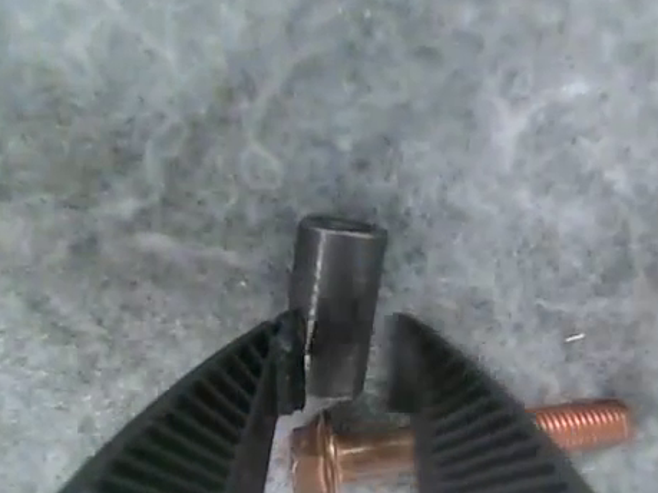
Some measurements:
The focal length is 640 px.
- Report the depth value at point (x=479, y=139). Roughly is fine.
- About 133 mm.
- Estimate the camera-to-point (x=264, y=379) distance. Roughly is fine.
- About 113 mm.
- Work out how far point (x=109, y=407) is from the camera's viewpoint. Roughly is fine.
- About 145 mm.
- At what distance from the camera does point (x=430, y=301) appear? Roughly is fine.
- About 139 mm.
